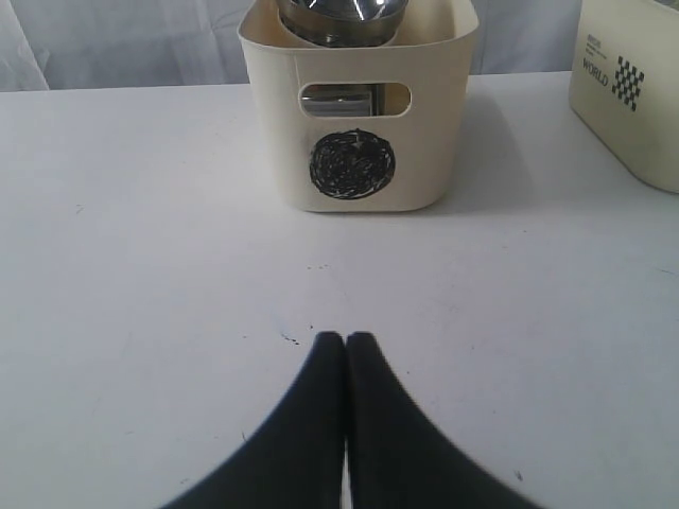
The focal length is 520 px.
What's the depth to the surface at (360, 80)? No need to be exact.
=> Roughly 0.36 metres.
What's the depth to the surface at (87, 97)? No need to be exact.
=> Roughly 0.69 metres.
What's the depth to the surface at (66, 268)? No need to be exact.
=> Roughly 0.40 metres.
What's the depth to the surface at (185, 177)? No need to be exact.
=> Roughly 0.51 metres.
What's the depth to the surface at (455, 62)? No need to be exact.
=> Roughly 0.36 metres.
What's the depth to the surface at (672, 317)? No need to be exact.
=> Roughly 0.33 metres.
